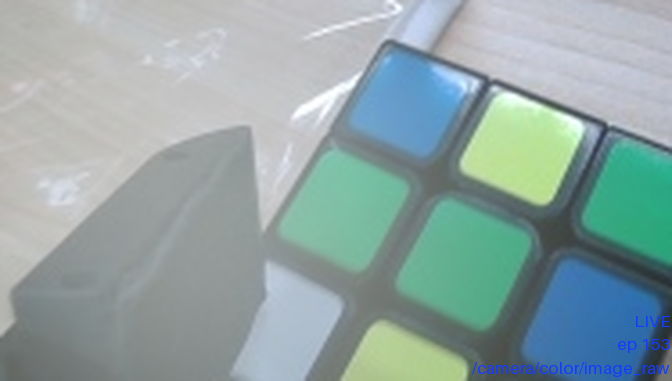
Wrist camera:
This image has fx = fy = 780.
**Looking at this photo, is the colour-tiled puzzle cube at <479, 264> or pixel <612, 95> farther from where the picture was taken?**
Pixel <612, 95>.

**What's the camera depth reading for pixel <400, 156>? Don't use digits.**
One hundred twenty-nine millimetres.

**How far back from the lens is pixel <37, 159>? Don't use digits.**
Two hundred one millimetres.

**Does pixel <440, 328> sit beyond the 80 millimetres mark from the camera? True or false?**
True.

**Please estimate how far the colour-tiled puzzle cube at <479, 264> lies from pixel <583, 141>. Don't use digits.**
Twenty-six millimetres.

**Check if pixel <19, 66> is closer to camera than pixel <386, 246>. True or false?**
False.

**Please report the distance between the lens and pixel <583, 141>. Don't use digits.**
One hundred twenty-two millimetres.

